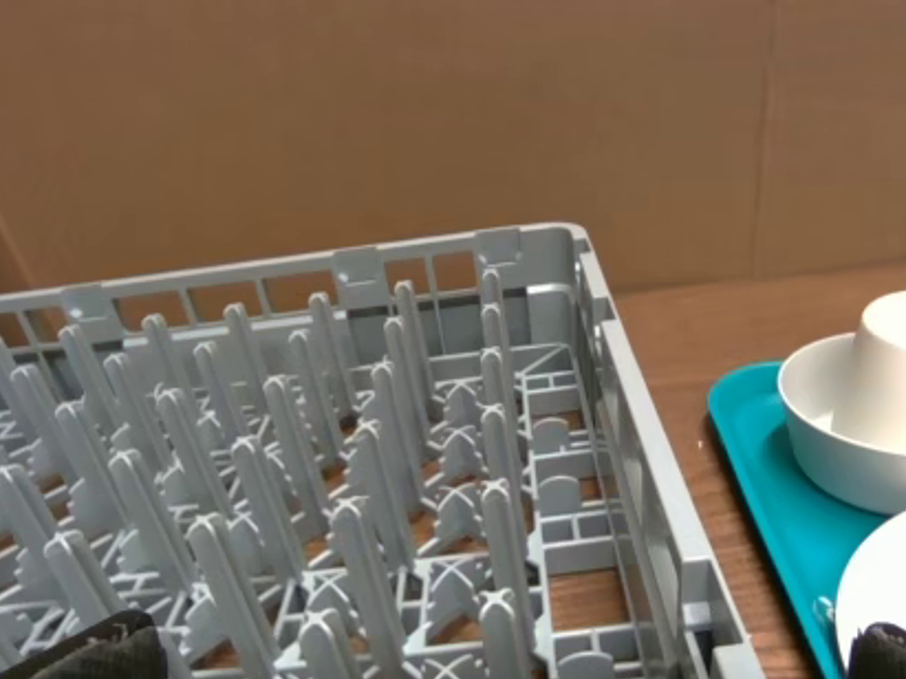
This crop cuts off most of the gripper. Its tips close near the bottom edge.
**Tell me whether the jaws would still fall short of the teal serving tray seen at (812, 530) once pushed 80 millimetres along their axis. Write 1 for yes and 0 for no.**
1

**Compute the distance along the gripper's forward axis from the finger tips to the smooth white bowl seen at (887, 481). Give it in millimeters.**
197

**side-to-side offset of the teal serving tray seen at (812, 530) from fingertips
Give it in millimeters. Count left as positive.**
-142

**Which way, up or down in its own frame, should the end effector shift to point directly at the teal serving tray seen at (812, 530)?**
down

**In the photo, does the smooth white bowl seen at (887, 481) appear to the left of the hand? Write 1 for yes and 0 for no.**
0

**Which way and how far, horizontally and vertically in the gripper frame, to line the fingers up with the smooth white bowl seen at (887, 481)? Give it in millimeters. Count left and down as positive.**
[-168, 100]

